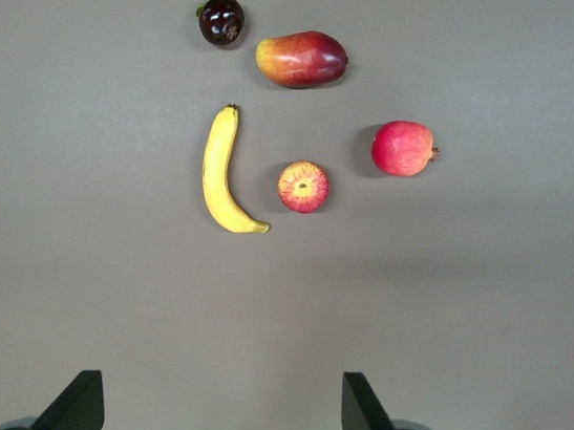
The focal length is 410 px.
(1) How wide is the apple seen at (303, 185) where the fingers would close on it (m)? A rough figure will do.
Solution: 0.07 m
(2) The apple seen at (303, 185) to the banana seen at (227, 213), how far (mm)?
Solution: 123 mm
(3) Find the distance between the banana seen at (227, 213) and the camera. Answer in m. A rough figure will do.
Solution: 0.60 m
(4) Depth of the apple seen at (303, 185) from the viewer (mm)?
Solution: 553 mm
